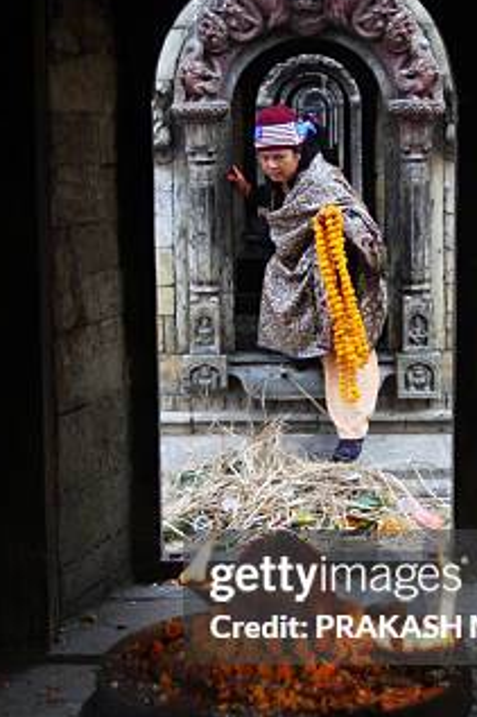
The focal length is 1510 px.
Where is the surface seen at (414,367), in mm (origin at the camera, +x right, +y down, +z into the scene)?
(1353, 69, 11515)

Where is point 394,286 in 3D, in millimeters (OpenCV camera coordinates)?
(1223, -567, 11773)

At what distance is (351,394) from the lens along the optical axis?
9.60 meters

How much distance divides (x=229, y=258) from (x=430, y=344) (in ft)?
5.73

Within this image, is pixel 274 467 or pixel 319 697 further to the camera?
pixel 274 467

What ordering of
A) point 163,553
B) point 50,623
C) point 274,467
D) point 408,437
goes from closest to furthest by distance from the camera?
1. point 50,623
2. point 163,553
3. point 274,467
4. point 408,437

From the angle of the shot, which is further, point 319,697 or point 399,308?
point 399,308

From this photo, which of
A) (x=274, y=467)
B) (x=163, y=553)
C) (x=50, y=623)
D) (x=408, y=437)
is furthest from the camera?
(x=408, y=437)

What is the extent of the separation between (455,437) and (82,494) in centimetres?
179

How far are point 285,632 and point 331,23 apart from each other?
8370 millimetres

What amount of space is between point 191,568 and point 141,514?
10.4ft

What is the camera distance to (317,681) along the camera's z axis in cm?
342

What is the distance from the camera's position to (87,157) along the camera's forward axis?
247 inches

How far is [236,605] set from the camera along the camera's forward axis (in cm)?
361

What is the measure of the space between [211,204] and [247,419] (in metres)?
1.80

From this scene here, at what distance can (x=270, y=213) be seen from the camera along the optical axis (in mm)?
10004

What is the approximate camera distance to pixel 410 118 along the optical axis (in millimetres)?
11456

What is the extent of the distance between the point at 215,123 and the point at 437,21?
510 centimetres

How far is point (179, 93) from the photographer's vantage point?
11650 mm

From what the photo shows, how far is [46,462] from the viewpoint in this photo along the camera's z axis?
5.87 metres

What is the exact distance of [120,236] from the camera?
22.1ft

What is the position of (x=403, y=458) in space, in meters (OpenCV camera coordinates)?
(1.13, 0.68, 10.25)

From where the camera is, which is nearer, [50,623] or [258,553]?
[258,553]
